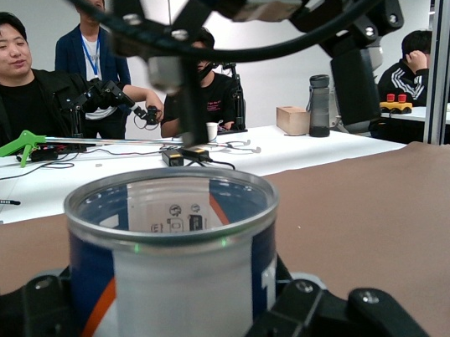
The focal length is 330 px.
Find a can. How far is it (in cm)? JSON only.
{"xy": [173, 257], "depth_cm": 8.6}
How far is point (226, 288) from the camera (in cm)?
9.2
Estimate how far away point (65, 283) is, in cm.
11.2
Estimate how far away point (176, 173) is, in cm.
14.7
